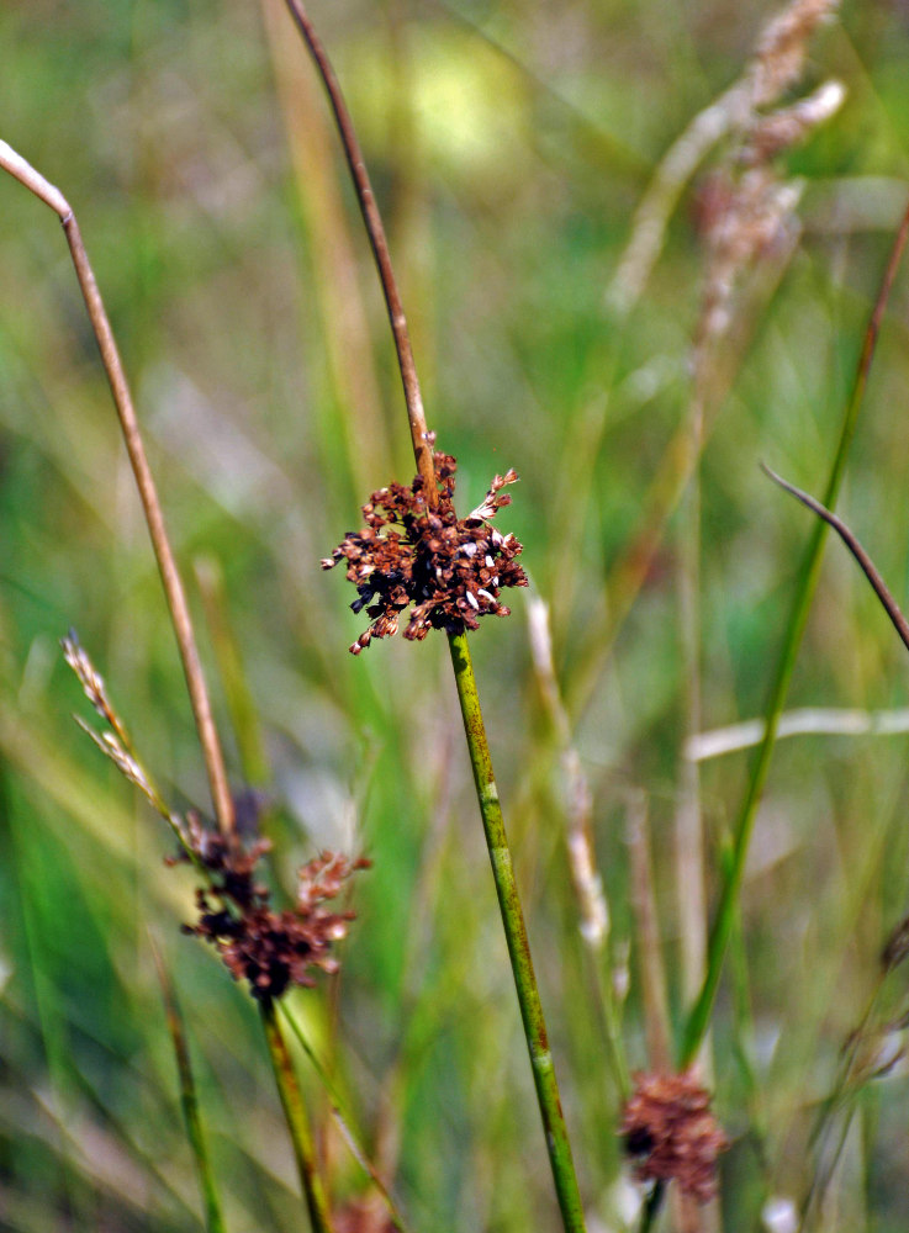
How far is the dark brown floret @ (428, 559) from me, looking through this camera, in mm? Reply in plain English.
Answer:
The distance from the camera to the dark brown floret @ (428, 559) is 146 mm.
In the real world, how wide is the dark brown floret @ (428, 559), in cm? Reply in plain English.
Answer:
In reality, the dark brown floret @ (428, 559) is 1.8 cm wide.
